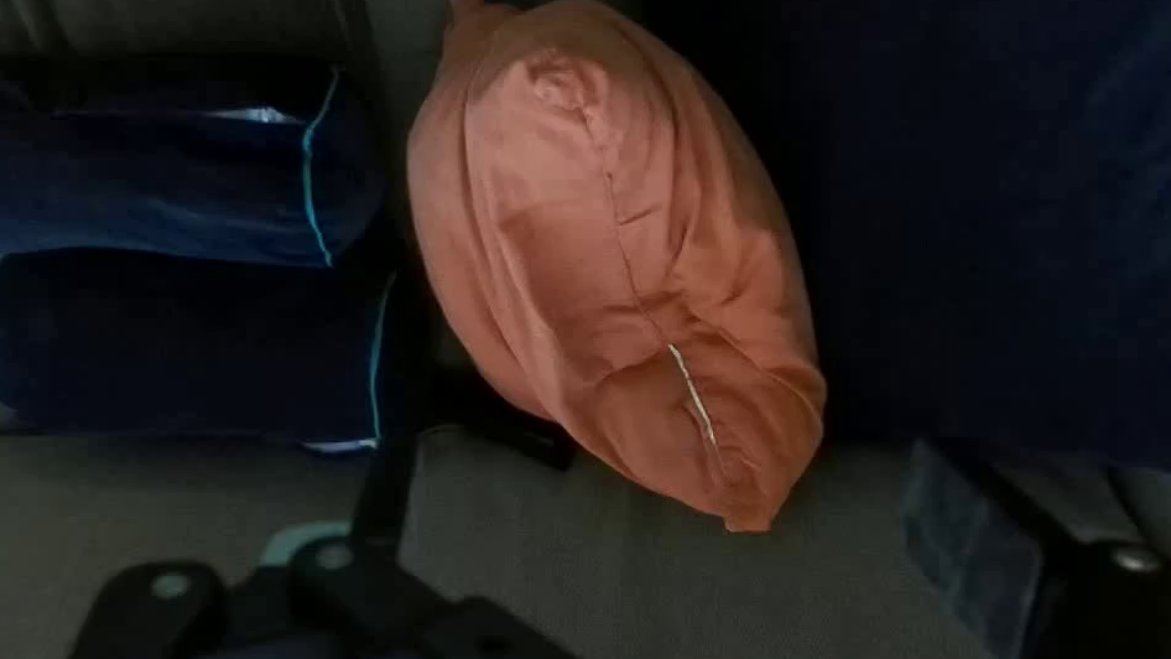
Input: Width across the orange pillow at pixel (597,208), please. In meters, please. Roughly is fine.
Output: 0.33
